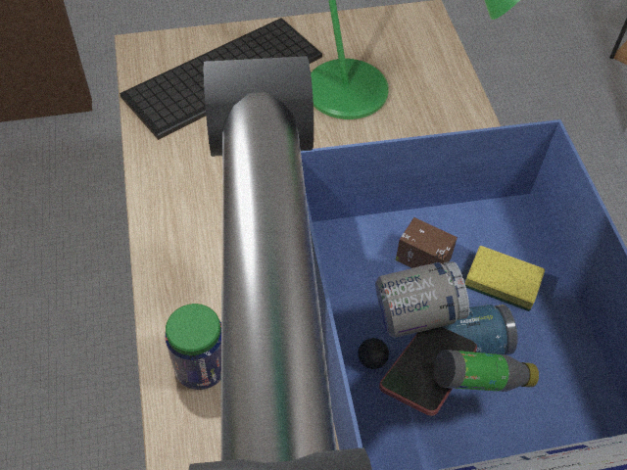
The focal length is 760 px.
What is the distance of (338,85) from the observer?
137.7cm

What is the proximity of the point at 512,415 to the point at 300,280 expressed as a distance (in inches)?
23.15

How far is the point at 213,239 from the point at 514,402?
20.02 inches

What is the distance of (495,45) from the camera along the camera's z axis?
266.2cm

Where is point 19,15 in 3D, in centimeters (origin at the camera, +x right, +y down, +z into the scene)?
(-80.9, -60.5, 209.8)

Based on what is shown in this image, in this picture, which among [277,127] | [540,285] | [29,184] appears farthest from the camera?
[29,184]

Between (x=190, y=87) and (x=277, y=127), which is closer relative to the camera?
(x=277, y=127)

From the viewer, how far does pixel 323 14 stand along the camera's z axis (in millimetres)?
1524

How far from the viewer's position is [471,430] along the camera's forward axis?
1.015 meters

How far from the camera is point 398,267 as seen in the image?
3.823 ft

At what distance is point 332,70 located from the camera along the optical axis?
140.1 cm

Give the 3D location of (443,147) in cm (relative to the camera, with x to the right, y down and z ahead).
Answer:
(19.1, -12.9, 112.2)

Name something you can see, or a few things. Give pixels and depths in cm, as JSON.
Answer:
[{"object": "box", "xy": [424, 245], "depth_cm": 112.2}, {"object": "bottle", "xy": [483, 371], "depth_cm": 90.1}, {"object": "jar", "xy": [195, 346], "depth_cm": 95.5}, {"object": "ball", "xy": [373, 353], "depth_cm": 103.4}]

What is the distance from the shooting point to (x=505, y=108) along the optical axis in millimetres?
2481

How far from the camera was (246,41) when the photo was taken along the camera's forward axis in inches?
56.85

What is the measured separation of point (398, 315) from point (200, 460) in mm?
318

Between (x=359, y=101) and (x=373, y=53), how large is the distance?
0.154 meters
